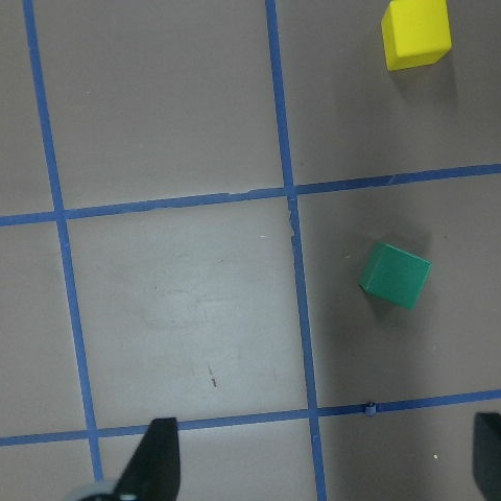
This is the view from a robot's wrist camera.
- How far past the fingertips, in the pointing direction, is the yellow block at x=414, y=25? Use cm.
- ~29.6 cm
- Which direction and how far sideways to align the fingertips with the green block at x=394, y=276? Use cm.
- Right: 8.7 cm
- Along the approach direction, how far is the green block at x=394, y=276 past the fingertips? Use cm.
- ~29.2 cm
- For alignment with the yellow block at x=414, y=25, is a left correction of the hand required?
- No
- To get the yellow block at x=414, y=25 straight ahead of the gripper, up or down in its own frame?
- Up
